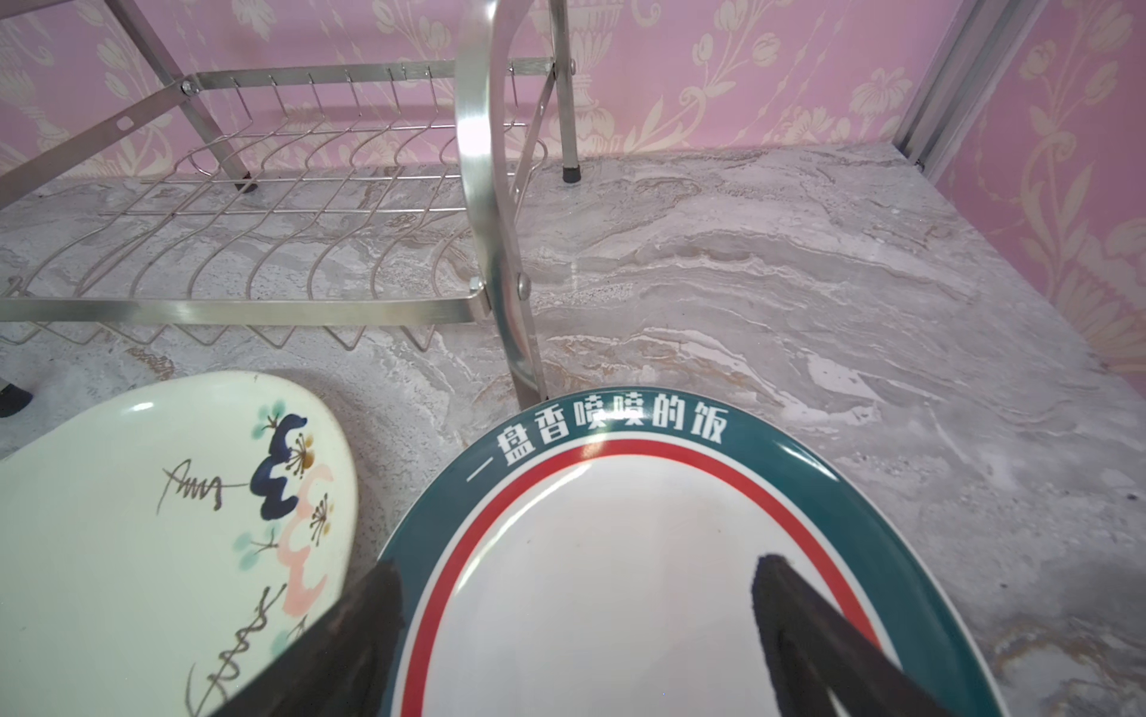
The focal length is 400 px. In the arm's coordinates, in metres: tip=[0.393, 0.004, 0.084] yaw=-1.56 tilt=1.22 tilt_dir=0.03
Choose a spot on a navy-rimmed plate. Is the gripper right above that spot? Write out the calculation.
Navy-rimmed plate: at (619, 620)
Going straight down, the gripper lands at: (584, 644)
Gap right in the picture ≈ 0.014 m
Gap up in the picture ≈ 0.007 m
Picture right, in the arm's axes = (cos(yaw), sin(yaw)) = (cos(-1.56), sin(-1.56)) = (0.011, -1.000)
Picture up, in the arm's axes = (-sin(yaw), cos(yaw)) = (1.000, 0.011)
Move = gap right * picture right + gap up * picture up = 0.014 * (0.011, -1.000) + 0.007 * (1.000, 0.011) = (0.007, -0.014) m
Goal = tip + move = (0.393, 0.004) + (0.007, -0.014) = (0.400, -0.010) m
Distance to move = sqrt(0.007^2 + (-0.014)^2) = 0.016 m
Lined up (within 0.02 m)? 0.016 < 0.02, so yes
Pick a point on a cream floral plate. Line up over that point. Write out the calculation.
Cream floral plate: at (124, 527)
Going straight down, the gripper lands at: (584, 644)
Gap right in the picture ≈ -0.215 m
Gap up in the picture ≈ 0.045 m
Picture right, in the arm's axes = (cos(yaw), sin(yaw)) = (cos(-1.56), sin(-1.56)) = (0.011, -1.000)
Picture up, in the arm's axes = (-sin(yaw), cos(yaw)) = (1.000, 0.011)
Move = gap right * picture right + gap up * picture up = -0.215 * (0.011, -1.000) + 0.045 * (1.000, 0.011) = (0.043, 0.215) m
Goal = tip + move = (0.393, 0.004) + (0.043, 0.215) = (0.436, 0.219) m
Distance to move = sqrt(0.043^2 + 0.215^2) = 0.219 m
Lined up before moving (within 0.02 m)? 0.219 >= 0.02, so no
